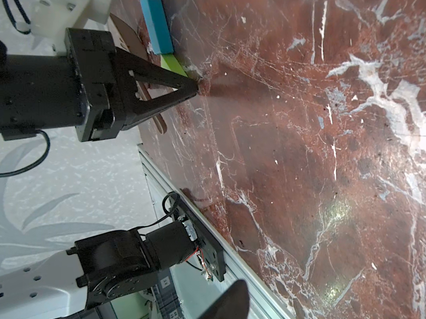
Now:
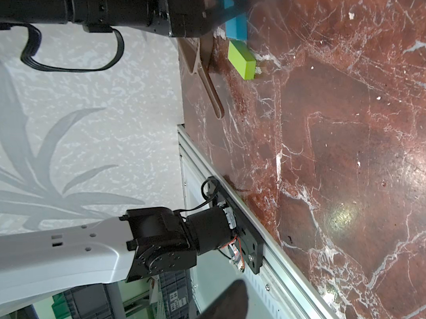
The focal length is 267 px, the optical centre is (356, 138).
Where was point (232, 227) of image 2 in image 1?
[193, 239]
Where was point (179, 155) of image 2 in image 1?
[143, 175]
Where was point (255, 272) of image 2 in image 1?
[220, 279]
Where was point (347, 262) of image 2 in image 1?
[286, 257]
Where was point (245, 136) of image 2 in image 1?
[190, 148]
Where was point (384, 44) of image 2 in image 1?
[272, 44]
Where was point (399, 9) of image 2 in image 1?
[276, 9]
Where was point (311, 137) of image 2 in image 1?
[237, 142]
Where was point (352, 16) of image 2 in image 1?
[244, 19]
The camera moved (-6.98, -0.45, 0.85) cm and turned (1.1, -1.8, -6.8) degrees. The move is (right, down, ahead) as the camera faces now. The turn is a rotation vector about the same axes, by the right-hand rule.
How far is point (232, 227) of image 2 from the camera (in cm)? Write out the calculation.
Match in image 1: (193, 239)
Lens distortion: small, but non-square pixels can throw off triangulation
Estimated depth ≈ 44.1 cm
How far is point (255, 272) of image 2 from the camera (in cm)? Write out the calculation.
Match in image 1: (220, 279)
Lens distortion: small, but non-square pixels can throw off triangulation
Estimated depth ≈ 42.3 cm
